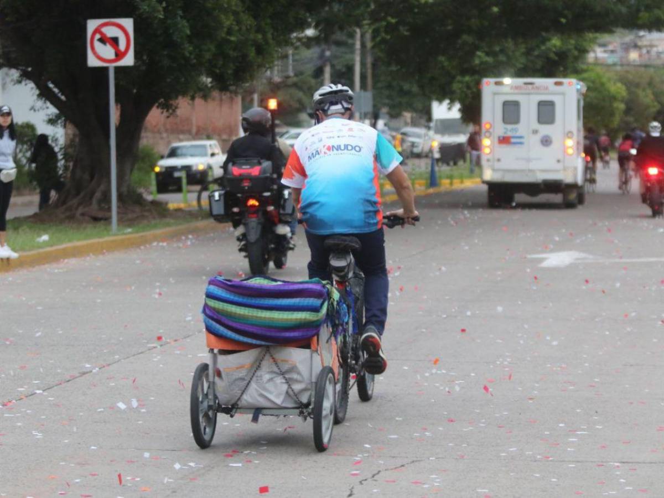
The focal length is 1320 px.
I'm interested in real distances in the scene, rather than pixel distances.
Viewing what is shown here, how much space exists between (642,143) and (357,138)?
18531 mm

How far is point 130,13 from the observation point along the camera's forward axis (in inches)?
800

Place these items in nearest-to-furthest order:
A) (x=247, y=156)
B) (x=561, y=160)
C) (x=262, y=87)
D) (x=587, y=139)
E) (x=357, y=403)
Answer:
(x=357, y=403)
(x=247, y=156)
(x=561, y=160)
(x=587, y=139)
(x=262, y=87)

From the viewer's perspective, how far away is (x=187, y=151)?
131 ft

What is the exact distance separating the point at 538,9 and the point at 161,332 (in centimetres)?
1917

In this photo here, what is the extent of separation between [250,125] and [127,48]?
4.82m

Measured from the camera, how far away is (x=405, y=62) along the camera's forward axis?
32.7 meters

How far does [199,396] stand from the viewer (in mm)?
6453

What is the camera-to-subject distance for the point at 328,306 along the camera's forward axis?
6695mm

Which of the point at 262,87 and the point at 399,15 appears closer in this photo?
the point at 399,15

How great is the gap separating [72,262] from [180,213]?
7.33 metres

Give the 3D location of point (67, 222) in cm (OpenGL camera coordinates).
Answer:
(-423, 43, -2112)

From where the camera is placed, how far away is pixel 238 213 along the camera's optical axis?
1402cm

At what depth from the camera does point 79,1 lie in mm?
20266

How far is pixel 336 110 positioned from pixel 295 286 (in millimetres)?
1233

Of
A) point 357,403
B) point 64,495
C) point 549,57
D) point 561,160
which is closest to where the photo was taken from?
point 64,495

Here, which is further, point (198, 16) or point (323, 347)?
point (198, 16)

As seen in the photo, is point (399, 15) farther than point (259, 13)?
Yes

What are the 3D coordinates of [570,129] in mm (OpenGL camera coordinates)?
(5081, 2549, -28141)

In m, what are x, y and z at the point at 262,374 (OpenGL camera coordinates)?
(-0.35, -0.63, -6.59)

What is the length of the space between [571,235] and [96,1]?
27.0 feet

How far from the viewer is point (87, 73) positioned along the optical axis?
2150cm

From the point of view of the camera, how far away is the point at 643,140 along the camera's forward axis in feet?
81.0
